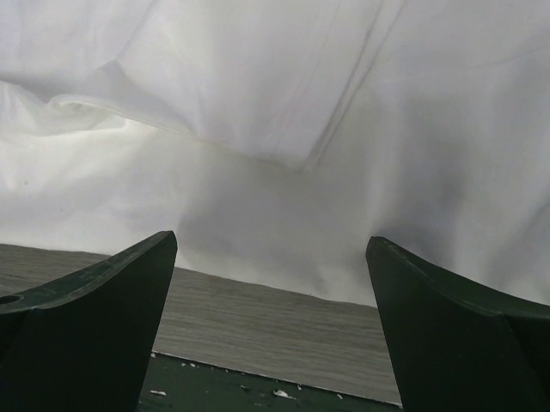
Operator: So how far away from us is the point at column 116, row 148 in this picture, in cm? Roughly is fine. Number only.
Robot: 18
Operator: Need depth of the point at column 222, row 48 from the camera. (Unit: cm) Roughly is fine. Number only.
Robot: 15
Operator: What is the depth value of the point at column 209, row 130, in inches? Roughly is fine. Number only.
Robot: 6
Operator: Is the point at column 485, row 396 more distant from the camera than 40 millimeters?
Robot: Yes
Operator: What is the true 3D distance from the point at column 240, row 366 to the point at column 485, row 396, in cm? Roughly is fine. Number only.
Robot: 15
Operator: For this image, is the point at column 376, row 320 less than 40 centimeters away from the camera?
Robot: Yes
